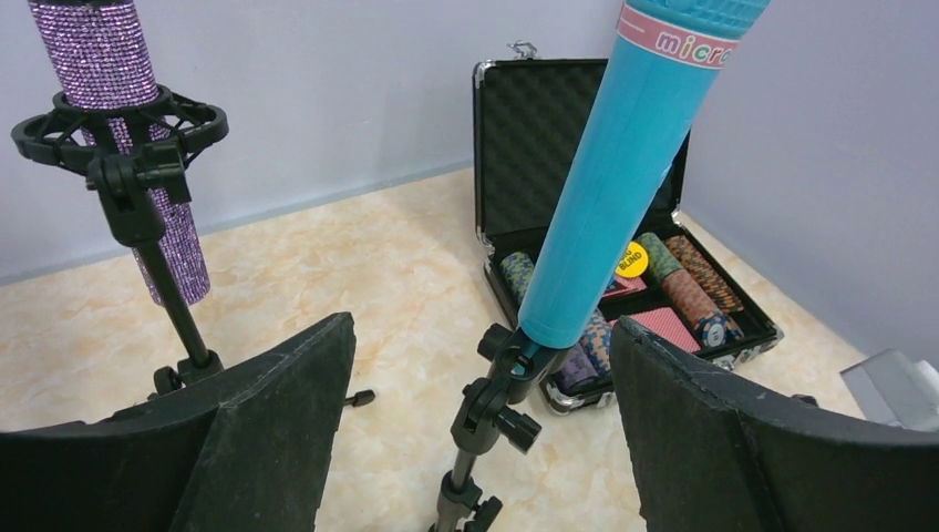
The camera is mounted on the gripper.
1. Estimate how far the cyan microphone at x=679, y=33 sits to the left or right of the gripper tips.
A: left 59 mm
B: right 59 mm
B
